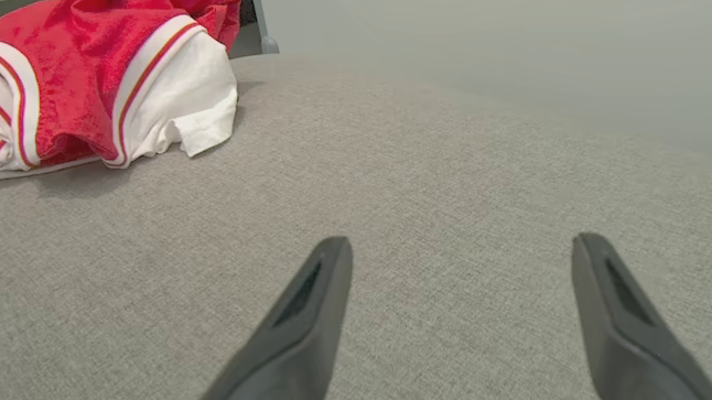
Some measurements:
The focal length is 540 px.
The garment seen at (x=69, y=73) appears at a camera distance of 344 mm.
From the camera's viewpoint, the closer of point (x=558, y=216) and point (x=483, y=294) is point (x=483, y=294).
The estimated depth of point (x=195, y=106) from the camera is 393 mm.
